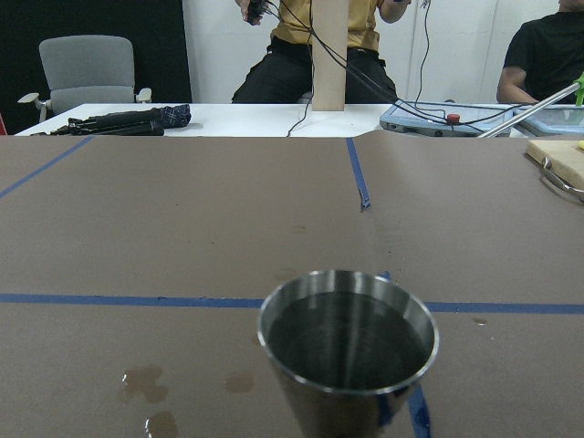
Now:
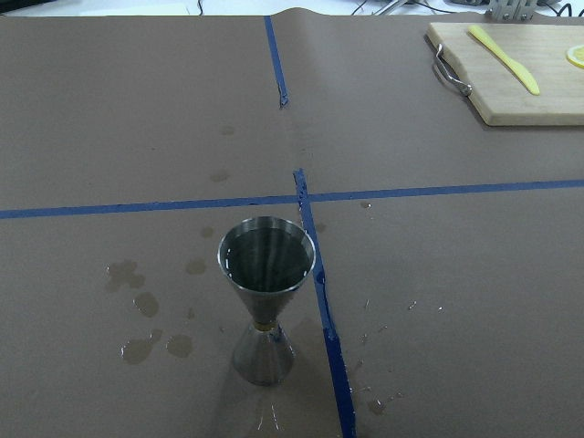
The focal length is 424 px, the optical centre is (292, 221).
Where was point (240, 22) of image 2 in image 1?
[321, 141]
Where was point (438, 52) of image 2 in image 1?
[545, 165]
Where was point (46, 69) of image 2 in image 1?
[126, 172]
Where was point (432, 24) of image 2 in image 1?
[532, 141]
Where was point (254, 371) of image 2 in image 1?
out of view
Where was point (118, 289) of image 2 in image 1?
[128, 403]
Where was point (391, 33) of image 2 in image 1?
[485, 151]
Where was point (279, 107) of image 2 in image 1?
[360, 210]
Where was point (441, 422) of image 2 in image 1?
out of view
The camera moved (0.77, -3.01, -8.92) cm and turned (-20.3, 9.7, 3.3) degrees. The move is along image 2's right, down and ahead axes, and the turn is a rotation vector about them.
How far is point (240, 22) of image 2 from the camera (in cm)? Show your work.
Match in image 1: (321, 141)
Lens distortion: small
Corrected for the turn = (321, 141) rotated by (20.3, -9.7, -3.3) degrees = (237, -34)
Disparity in y = -34 - 22 = -56 px
Pixels from centre = -34 - 221 = -255 px
Depth = (focal length * move down - pixels from centre * move ahead) / disparity = (424 * (-3.01) - (-255) * (-8.92)) / (-56) = (-1276.24 - 2274.6) / (-56) = -3550.84 / (-56) = 63.4 cm
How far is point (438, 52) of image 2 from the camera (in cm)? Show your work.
Match in image 1: (545, 165)
Lens distortion: small
Corrected for the turn = (545, 165) rotated by (20.3, -9.7, -3.3) degrees = (471, -4)
Disparity in y = -4 - 52 = -56 px
Pixels from centre = -4 - 221 = -225 px
Depth = (focal length * move down - pixels from centre * move ahead) / disparity = (424 * (-3.01) - (-225) * (-8.92)) / (-56) = (-1276.24 - 2007) / (-56) = -3283.24 / (-56) = 58.6 cm
